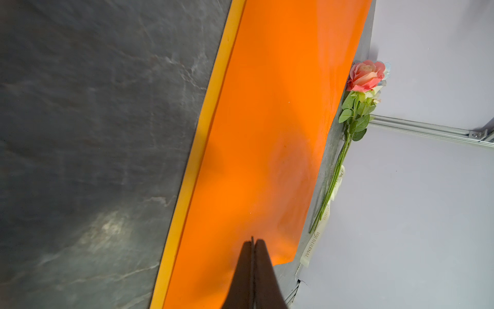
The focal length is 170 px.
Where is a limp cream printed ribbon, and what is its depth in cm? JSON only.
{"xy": [309, 248], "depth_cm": 56.0}
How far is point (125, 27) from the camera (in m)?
0.066
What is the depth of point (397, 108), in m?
0.664
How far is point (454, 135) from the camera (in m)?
0.622
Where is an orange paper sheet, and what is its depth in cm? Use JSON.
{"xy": [297, 41], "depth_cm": 16.1}
